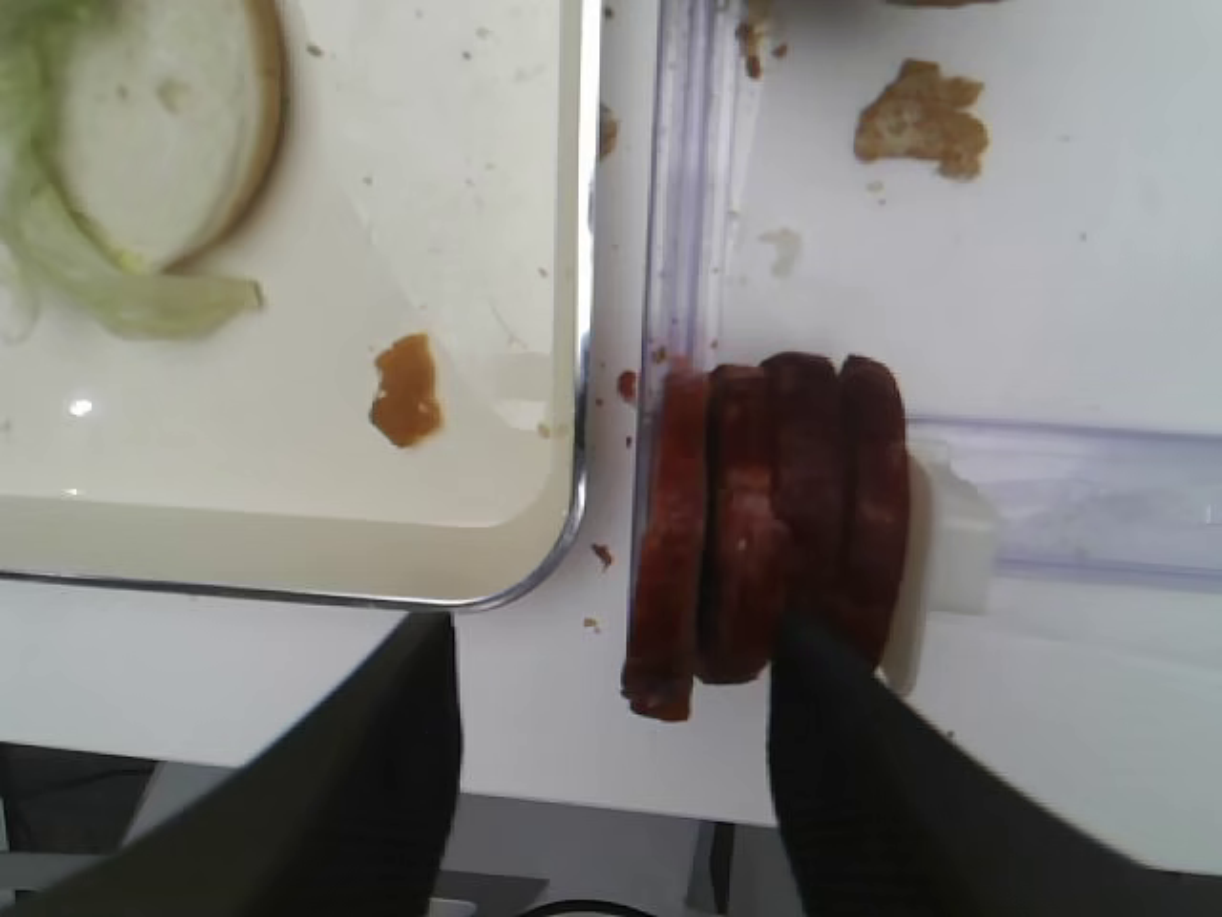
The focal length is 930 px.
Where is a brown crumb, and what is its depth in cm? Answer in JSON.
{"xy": [919, 119], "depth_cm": 19.0}
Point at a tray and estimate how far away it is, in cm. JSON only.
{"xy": [222, 463], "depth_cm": 22.1}
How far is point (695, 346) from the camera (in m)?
0.205
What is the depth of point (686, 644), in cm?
15.0
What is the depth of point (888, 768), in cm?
8.2
